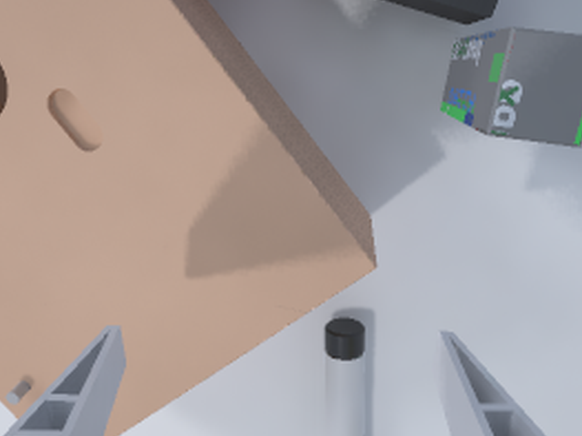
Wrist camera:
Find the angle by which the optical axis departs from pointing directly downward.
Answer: 17°
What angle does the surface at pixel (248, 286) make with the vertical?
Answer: 90°
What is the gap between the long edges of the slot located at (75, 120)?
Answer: 0.010 metres
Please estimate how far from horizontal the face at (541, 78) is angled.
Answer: 0°
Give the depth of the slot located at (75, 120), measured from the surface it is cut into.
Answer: 0.003 metres
